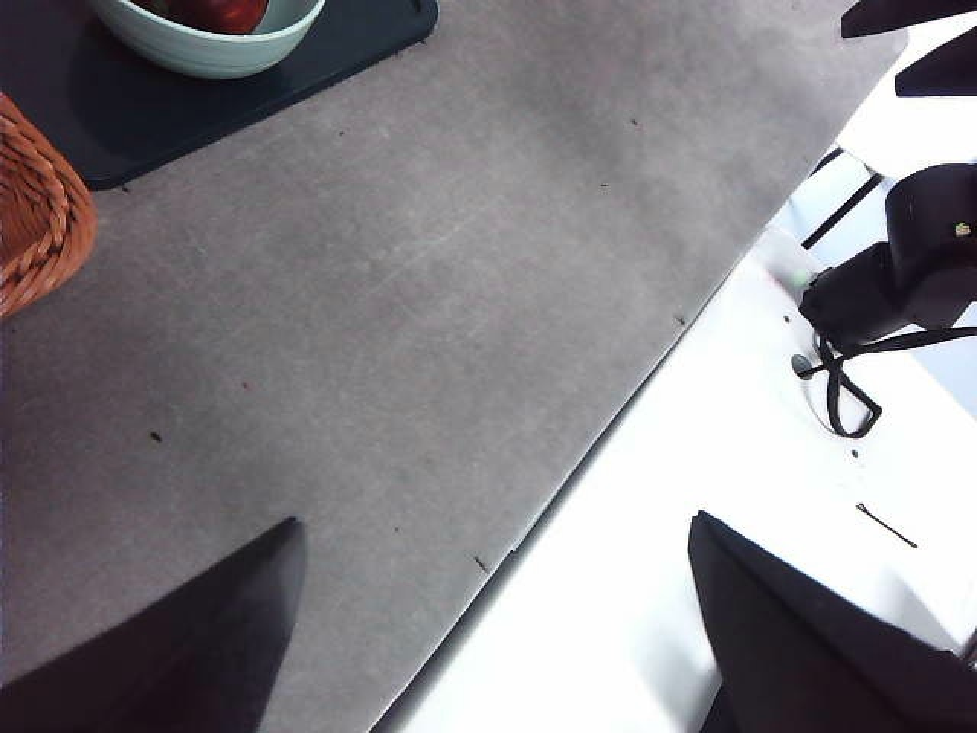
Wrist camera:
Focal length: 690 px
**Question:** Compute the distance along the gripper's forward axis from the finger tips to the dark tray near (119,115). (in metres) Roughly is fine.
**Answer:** 0.25 m ahead.

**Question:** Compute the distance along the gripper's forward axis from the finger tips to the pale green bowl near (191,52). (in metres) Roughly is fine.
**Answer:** 0.25 m ahead.

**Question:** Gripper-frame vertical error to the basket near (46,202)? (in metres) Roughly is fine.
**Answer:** In the gripper's frame, the vertical correction needed to align with the basket near (46,202) is 0.04 m up.

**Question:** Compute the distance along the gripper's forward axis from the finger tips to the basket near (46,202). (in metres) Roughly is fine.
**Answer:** 0.15 m ahead.

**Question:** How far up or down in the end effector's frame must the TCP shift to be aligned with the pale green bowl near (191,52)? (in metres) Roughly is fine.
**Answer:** Shift 0.09 m up.

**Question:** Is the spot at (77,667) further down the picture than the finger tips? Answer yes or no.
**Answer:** Yes.

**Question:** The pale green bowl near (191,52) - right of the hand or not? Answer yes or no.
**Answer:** no

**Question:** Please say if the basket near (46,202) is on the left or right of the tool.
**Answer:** Confirmed: left.

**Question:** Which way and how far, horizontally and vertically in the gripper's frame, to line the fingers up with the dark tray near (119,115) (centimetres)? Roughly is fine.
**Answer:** It's 18 cm to the left and 7 cm up.

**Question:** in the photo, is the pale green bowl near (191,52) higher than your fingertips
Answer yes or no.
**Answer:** Yes.

